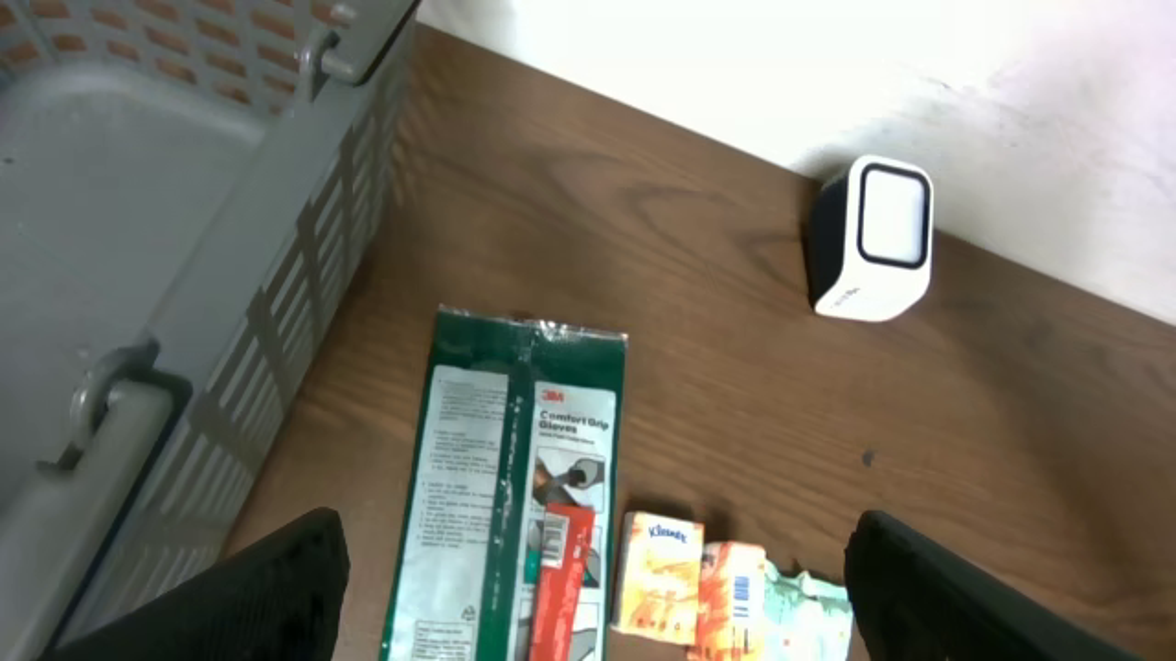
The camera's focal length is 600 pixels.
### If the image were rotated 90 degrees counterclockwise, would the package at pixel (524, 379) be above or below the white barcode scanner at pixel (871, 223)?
below

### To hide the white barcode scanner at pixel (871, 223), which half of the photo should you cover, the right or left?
right

